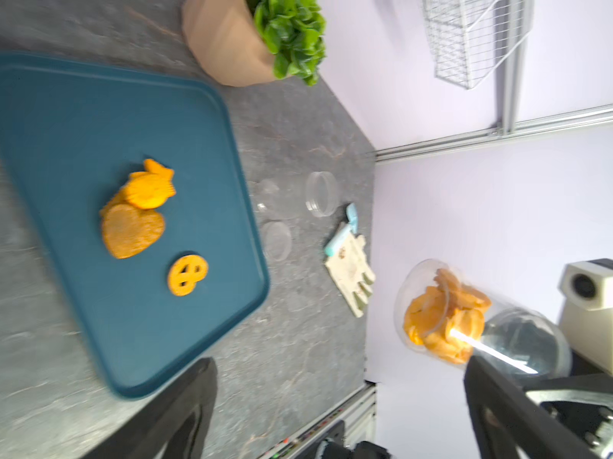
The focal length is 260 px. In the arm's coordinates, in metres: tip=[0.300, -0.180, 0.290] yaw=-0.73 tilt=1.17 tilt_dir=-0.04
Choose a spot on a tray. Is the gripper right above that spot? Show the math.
Tray: at (76, 120)
Where the gripper would land: (65, 314)
Error right in the image ~ -0.013 m, after correcting for the viewing angle (in raw pixels, the point is right of the landing spot)
Error up in the image ~ 0.160 m
Image right, in the arm's axes = (cos(yaw), sin(yaw)) = (cos(-0.73), sin(-0.73)) = (0.745, -0.667)
Image up, in the arm's axes = (-sin(yaw), cos(yaw)) = (0.667, 0.745)
Move = error right * image right + error up * image up = -0.013 * (0.745, -0.667) + 0.160 * (0.667, 0.745) = (0.097, 0.128) m
Goal = tip + move = (0.300, -0.180) + (0.097, 0.128) = (0.397, -0.052) m
Length of the move = sqrt(0.097**2 + 0.128**2) = 0.161 m
Lined up (within 0.02 m)? 0.161 >= 0.02, so no
